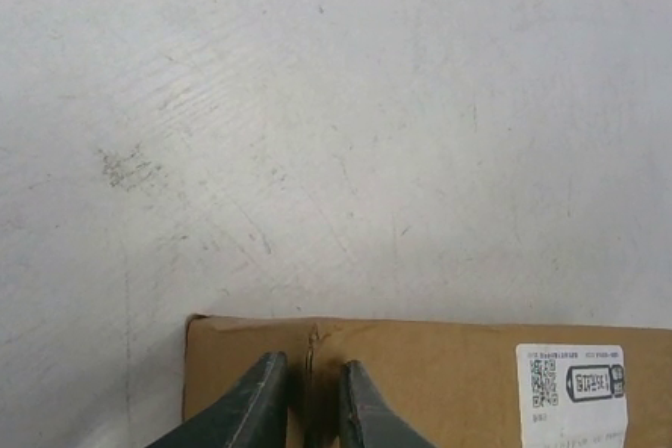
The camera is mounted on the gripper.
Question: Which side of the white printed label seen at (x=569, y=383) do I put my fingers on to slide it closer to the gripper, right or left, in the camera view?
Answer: Right

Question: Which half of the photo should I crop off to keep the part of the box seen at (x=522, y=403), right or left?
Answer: Left

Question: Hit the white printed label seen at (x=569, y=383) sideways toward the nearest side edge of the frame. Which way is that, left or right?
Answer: Right

